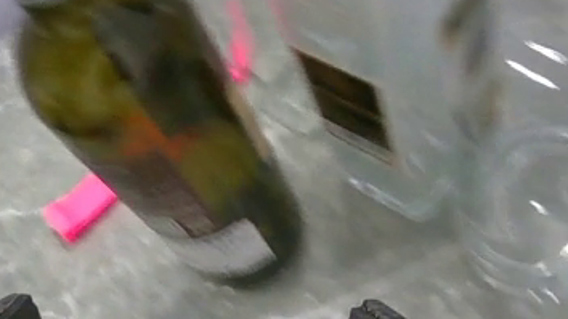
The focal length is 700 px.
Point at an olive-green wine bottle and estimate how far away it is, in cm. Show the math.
Location: (161, 145)
Edge pixels: (23, 94), (190, 1)
Apparent size = sqrt((190 - 23)^2 + (94 - 1)^2) = 191 px
Real size: about 7.0 cm
Distance from the camera = focal length * real size / apparent size = 700 * 7.0 / 191 = 25.7 cm
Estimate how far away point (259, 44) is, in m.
0.478
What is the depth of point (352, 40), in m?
0.262
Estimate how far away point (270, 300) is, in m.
0.398
